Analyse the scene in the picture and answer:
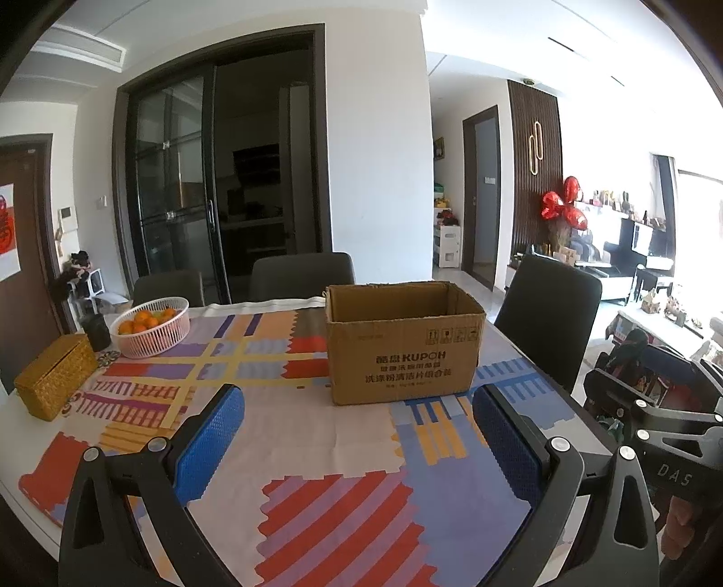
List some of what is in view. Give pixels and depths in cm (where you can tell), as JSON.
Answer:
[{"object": "patterned cloth", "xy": [316, 452], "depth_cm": 33.2}, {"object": "dark cup", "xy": [96, 331]}, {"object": "cardboard box", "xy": [405, 343], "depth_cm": 37.2}, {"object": "woven tissue box", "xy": [57, 375]}]

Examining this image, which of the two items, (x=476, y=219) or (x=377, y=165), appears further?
(x=476, y=219)

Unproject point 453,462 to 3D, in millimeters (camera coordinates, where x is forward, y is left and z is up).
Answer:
(301, -121, -199)

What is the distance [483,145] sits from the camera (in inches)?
111.13

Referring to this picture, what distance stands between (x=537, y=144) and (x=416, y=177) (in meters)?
1.68

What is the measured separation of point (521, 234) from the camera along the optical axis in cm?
230.7

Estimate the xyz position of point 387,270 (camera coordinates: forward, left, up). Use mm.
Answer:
(1614, -174, 214)

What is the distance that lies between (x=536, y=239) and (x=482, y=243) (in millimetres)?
1072

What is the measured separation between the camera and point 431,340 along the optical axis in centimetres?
37.1

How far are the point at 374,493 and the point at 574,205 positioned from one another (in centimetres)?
308.8

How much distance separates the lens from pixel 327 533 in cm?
22.1

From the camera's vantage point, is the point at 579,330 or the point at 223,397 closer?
the point at 223,397

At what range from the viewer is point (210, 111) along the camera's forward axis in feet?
4.01

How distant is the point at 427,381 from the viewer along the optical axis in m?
0.40

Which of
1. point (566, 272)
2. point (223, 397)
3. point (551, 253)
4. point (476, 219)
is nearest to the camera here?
point (223, 397)

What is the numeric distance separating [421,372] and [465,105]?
3.69m

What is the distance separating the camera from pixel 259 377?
485mm

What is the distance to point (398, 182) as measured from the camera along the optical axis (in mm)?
1418
